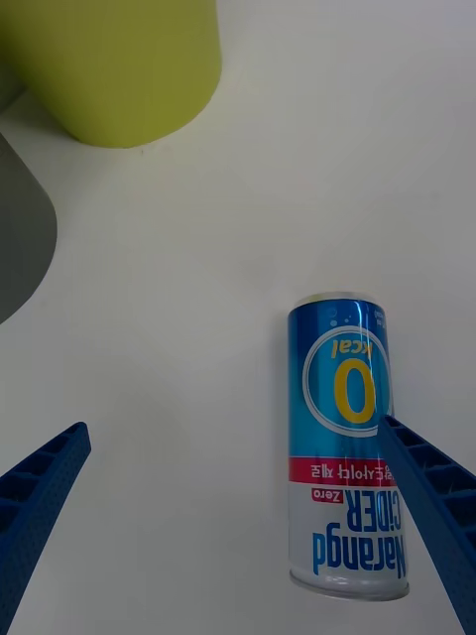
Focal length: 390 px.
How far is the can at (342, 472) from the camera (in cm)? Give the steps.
Physical span ≈ 12.9 cm
Edges: (333, 294), (350, 597)
Apparent span = √((350 - 333)² + (597 - 294)²) = 303 px
Distance from the camera = focal length × physical span / apparent span = 390 × 12.9 / 303 = 16.6 cm
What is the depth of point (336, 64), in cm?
30.7
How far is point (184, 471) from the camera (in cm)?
22.5
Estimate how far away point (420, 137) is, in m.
0.27
